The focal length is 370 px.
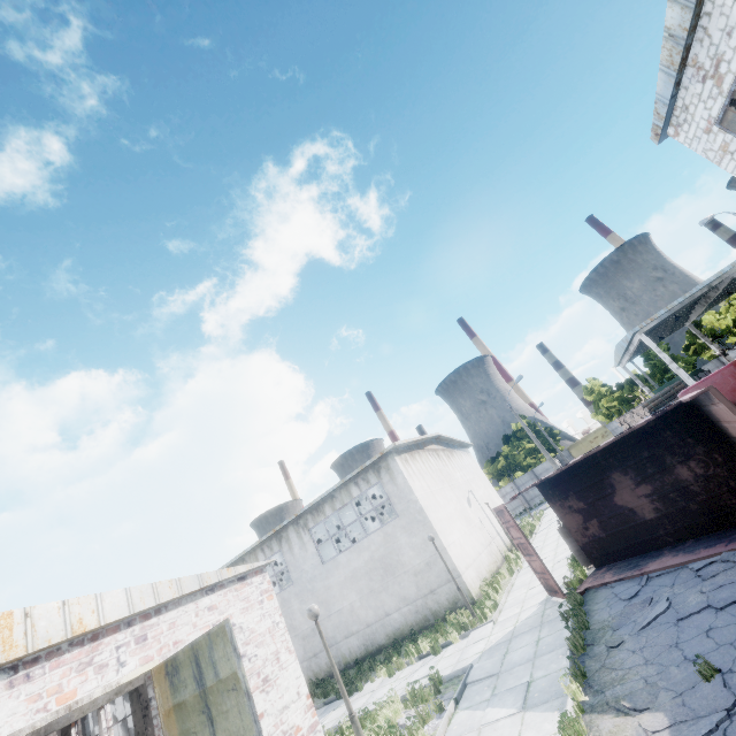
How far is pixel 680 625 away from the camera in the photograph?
681 cm

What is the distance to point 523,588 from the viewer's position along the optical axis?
48.8 ft

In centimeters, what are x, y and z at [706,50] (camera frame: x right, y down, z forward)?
(976, -916, 1060)

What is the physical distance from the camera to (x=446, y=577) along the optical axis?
1739cm

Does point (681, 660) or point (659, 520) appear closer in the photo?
point (681, 660)

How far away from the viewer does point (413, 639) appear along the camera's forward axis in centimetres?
1589

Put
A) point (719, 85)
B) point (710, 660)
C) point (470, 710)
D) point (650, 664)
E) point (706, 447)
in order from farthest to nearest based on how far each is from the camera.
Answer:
point (719, 85), point (706, 447), point (470, 710), point (650, 664), point (710, 660)

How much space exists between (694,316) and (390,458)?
114 feet

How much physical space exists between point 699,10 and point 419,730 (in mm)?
19343

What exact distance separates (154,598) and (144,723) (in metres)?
7.20

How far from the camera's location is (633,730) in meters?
5.16

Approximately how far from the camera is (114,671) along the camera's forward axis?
6797 mm

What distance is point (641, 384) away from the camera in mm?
38219

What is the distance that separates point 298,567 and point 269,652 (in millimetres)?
13098

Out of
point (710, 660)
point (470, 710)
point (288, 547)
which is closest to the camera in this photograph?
point (710, 660)

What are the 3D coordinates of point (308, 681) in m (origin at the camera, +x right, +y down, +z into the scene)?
(-3.19, 16.90, 19.84)

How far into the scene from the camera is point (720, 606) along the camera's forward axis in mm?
6574

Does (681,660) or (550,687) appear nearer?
(681,660)

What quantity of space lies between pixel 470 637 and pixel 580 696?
718 centimetres

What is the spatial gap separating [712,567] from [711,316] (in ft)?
183

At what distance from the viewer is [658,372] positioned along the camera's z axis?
50562 millimetres

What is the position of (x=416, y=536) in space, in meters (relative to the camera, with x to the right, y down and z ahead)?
(2.45, 8.43, 18.42)

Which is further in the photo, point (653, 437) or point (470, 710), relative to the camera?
point (653, 437)
